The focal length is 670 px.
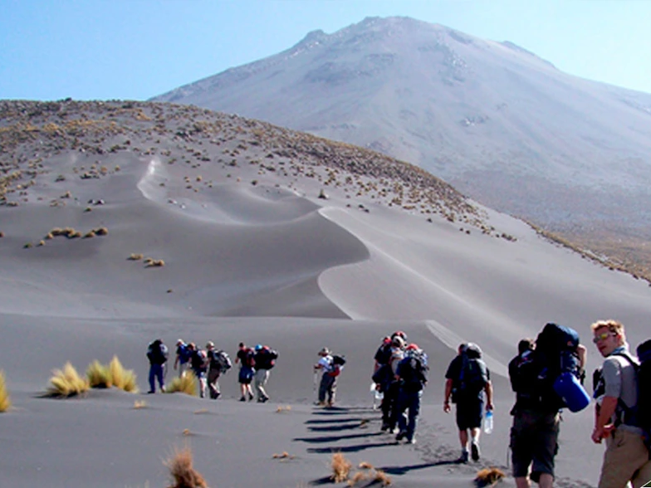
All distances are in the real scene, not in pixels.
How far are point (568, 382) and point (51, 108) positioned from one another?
234 feet

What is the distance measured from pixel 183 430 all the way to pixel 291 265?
836 inches

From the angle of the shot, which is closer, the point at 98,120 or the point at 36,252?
the point at 36,252

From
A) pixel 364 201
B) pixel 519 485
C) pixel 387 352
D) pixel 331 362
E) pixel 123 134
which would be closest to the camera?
pixel 519 485

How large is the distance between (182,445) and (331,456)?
1843mm

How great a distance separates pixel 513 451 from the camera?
20.0 feet

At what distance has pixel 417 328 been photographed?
1916cm

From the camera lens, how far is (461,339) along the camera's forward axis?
20633mm

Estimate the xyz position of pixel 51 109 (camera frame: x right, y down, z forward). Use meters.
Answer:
(-28.08, -13.81, 68.04)

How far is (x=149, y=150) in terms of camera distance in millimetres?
53713

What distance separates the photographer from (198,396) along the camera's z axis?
48.9ft

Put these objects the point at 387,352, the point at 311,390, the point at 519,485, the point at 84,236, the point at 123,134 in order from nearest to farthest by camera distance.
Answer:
the point at 519,485
the point at 387,352
the point at 311,390
the point at 84,236
the point at 123,134

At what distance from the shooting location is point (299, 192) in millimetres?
46965

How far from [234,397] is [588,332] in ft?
58.9

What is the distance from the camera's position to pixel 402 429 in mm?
9761

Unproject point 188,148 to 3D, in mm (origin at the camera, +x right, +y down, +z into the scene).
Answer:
(-11374, -7871, 55402)

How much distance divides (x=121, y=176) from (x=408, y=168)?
28709 mm

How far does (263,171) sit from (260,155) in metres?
4.89

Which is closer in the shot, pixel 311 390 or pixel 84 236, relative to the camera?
pixel 311 390

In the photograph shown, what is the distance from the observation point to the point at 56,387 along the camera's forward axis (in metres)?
11.3

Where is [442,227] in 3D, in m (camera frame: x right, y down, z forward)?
(7.83, -1.08, 45.22)

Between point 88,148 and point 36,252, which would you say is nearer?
point 36,252

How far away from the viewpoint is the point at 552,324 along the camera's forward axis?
5782mm
